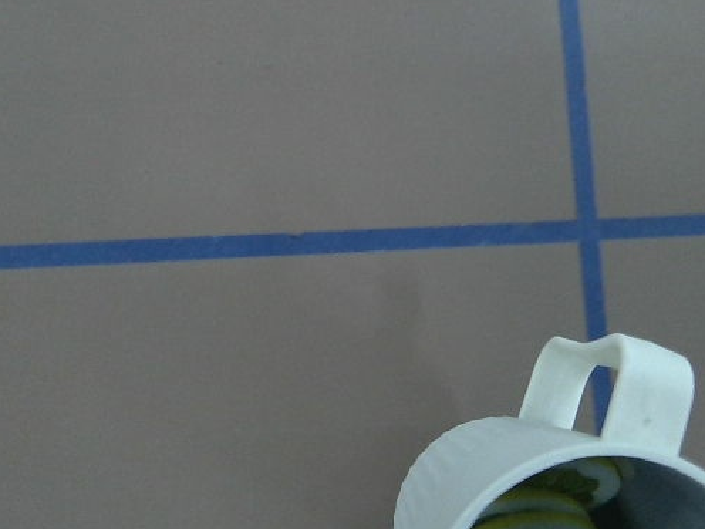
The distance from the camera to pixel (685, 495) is seven inches.
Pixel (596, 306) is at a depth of twelve inches.
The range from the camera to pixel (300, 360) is twelve inches.
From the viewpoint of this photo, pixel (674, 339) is twelve inches away.
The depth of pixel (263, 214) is twelve inches.
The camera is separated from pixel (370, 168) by twelve inches.
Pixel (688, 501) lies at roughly seven inches from the camera.
